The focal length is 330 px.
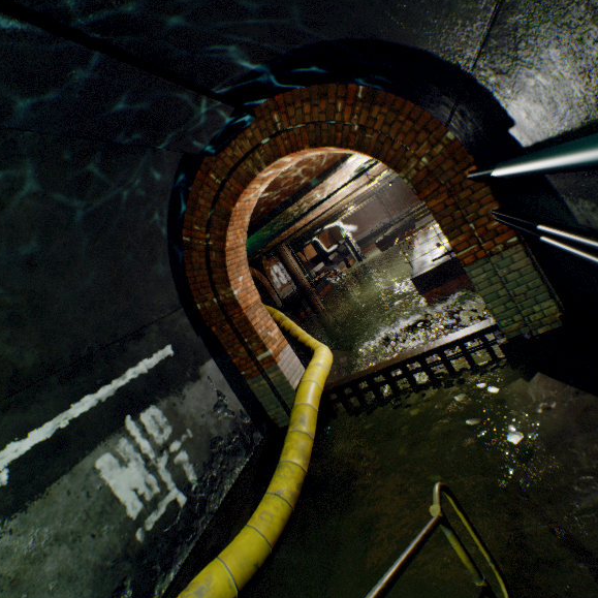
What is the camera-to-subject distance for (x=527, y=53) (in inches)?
49.8

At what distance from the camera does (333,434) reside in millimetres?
5492

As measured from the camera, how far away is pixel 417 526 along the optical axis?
3.35 meters

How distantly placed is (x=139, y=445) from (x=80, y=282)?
79.4 inches

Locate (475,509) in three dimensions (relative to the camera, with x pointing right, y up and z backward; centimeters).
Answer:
(165, -198, -318)

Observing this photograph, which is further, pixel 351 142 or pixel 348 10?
pixel 351 142

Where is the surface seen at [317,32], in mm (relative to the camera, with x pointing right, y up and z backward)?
(140, 2038, -2492)

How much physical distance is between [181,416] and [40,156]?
336 centimetres

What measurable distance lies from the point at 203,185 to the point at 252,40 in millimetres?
2429

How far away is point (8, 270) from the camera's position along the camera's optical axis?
298cm

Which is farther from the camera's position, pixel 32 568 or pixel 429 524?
pixel 32 568

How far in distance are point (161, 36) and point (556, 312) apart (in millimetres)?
4753

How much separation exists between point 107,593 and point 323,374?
3.83 meters

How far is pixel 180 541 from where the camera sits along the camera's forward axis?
3788 mm

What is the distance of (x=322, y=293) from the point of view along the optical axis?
30.6 m

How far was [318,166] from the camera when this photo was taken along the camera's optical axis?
886 cm

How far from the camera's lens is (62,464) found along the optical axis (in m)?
3.20

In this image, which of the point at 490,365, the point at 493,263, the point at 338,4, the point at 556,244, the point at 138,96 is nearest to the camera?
the point at 338,4

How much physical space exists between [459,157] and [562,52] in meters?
2.88

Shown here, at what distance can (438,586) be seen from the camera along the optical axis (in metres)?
2.77

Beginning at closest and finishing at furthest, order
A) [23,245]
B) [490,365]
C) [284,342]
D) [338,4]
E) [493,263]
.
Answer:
[338,4] → [23,245] → [493,263] → [490,365] → [284,342]

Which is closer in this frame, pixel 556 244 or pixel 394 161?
pixel 556 244

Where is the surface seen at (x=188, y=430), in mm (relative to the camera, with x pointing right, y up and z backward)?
(-1508, -1780, -4498)
